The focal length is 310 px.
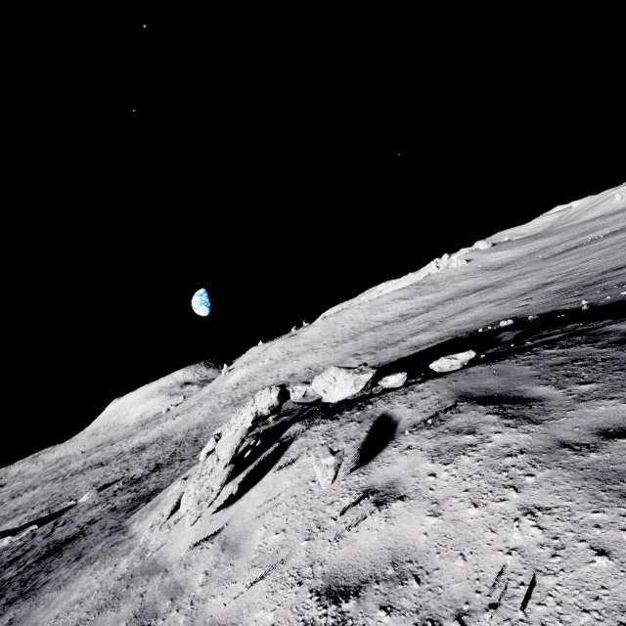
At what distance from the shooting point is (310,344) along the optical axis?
7119 cm

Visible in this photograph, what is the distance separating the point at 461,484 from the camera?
3.00 meters

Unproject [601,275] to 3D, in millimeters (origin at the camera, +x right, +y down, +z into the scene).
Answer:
(25452, -3327, 27656)

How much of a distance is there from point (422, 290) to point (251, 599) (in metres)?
77.1

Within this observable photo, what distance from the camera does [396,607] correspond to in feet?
7.48

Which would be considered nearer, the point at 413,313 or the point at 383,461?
the point at 383,461

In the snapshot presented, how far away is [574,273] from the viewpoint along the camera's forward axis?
33.2m

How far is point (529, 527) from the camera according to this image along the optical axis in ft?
7.47

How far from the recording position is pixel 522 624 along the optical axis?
5.91 feet

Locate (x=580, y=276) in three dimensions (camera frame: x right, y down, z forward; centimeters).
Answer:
(2627, -360, 3073)

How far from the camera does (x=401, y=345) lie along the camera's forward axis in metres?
37.3

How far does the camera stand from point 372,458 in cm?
431

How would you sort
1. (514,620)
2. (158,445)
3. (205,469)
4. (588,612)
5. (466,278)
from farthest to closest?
(466,278), (158,445), (205,469), (514,620), (588,612)

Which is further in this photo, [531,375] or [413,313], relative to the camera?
[413,313]

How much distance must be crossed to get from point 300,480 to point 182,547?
7.31 feet

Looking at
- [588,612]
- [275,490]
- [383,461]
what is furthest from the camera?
[275,490]

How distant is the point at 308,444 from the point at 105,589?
3803mm

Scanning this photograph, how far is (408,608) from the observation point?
7.31 feet

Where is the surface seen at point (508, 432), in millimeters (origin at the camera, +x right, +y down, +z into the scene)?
(2069, 1270, 3318)

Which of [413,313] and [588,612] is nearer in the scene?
[588,612]

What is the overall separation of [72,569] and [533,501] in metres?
9.57

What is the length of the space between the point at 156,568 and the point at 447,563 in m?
4.66

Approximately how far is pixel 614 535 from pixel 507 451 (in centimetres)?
112
